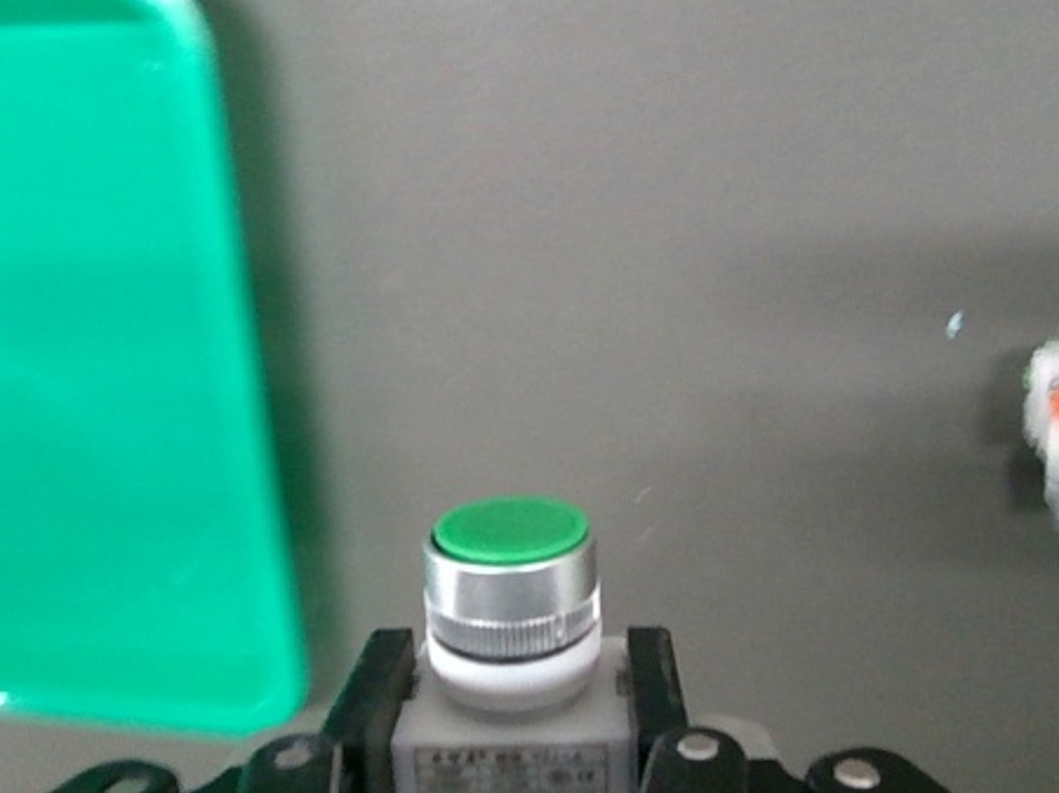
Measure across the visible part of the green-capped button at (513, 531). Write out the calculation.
Real size ≈ 2.4 cm
Opposite edges: (434, 531), (587, 531)
Size in the image = 587 − 434 = 153 px
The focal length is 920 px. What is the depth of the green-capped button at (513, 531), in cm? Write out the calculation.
Distance = focal length × real size ÷ size in the image = 920 × 2.4 ÷ 153 = 14.4 cm
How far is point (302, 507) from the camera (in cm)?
40.0
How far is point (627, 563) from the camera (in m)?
0.383
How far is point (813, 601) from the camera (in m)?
0.375
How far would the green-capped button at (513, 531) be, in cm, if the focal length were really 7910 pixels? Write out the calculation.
Distance = focal length × real size ÷ size in the image = 7910 × 2.4 ÷ 153 = 124.1 cm
